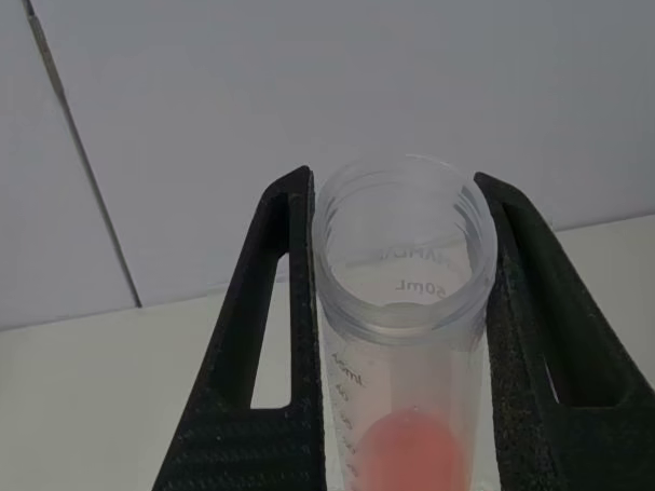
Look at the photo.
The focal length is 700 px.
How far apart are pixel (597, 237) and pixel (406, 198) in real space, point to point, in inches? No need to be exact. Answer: 15 in
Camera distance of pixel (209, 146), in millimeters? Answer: Roughly 393 mm.
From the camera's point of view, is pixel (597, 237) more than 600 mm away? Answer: No.
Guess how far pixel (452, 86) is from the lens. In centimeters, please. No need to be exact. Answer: It's 39 cm away.
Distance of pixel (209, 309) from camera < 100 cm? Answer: Yes.
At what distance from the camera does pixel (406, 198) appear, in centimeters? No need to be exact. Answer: Somewhere near 12 cm.
